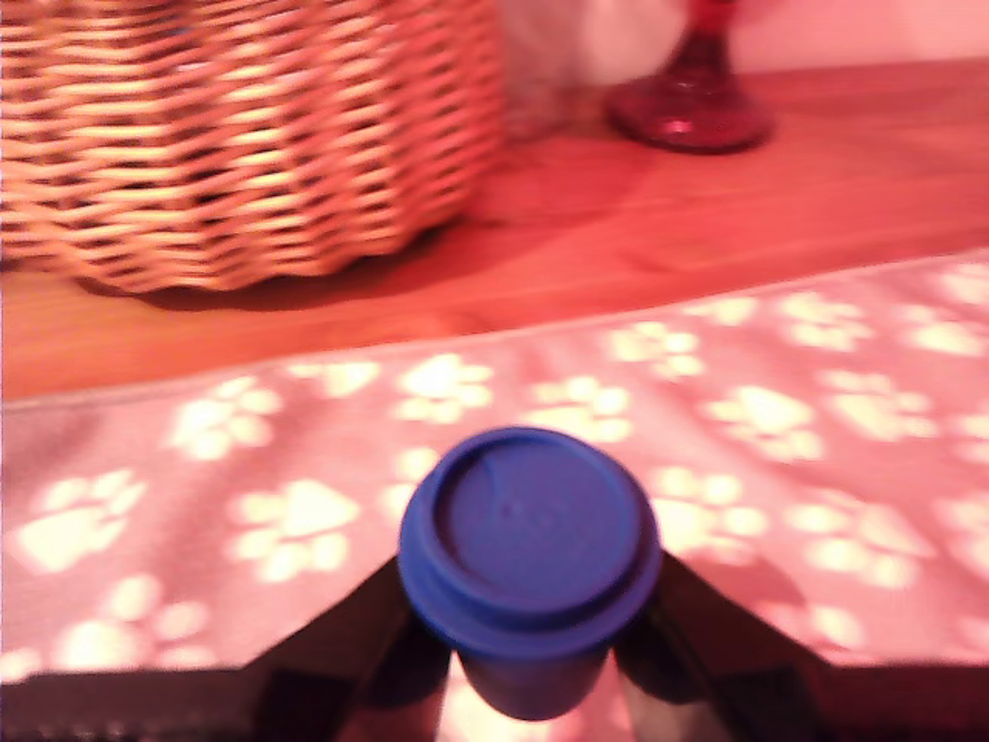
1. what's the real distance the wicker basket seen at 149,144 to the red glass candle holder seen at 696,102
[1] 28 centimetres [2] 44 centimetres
1
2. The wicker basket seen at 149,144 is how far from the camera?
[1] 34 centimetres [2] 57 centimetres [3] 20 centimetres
3
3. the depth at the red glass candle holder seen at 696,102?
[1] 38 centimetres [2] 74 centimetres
1
